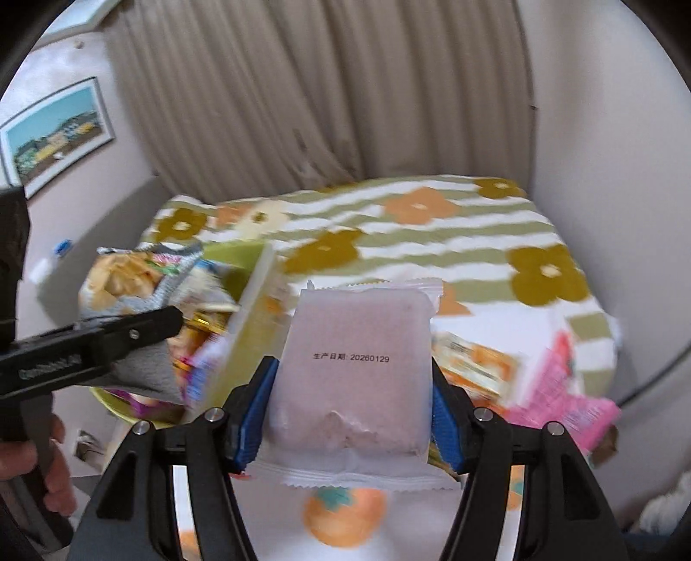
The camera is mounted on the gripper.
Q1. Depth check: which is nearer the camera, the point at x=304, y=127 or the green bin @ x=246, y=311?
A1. The green bin @ x=246, y=311, it seems.

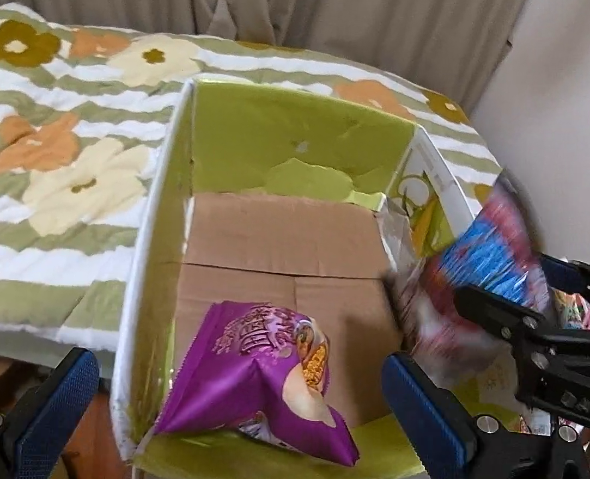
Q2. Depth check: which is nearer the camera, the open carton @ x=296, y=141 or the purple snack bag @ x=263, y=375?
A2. The purple snack bag, it seems.

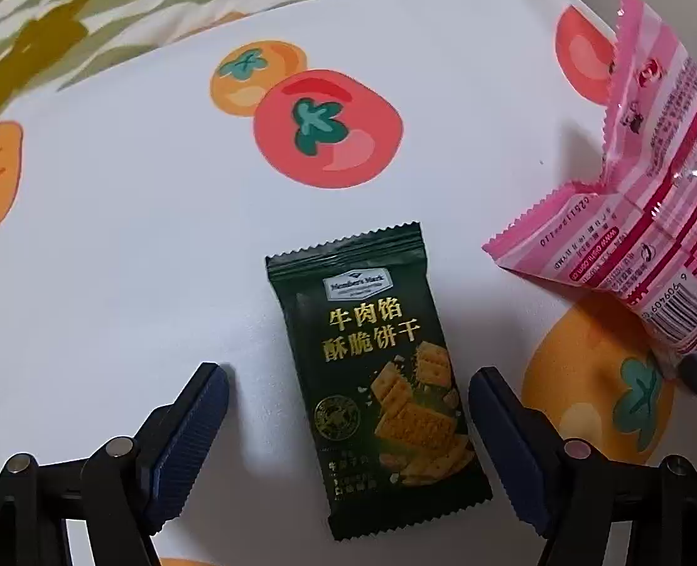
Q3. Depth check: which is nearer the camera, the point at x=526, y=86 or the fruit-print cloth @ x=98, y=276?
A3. The fruit-print cloth @ x=98, y=276, it seems.

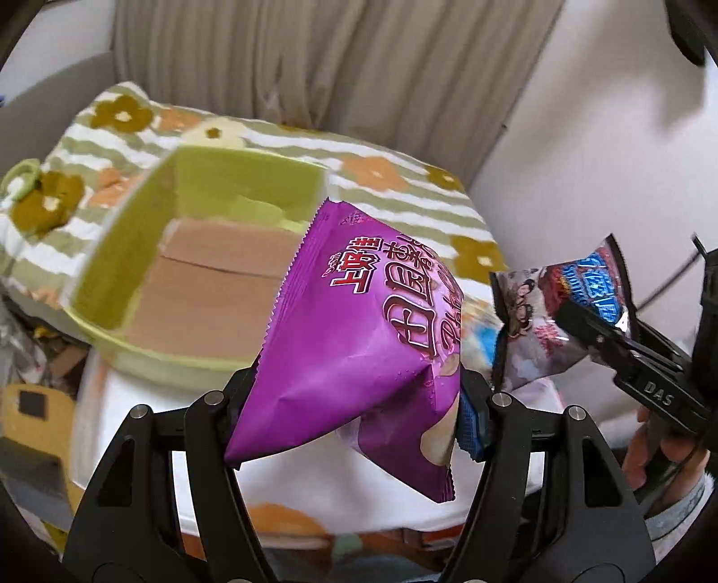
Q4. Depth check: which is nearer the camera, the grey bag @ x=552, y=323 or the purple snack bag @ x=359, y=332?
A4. The purple snack bag, it seems.

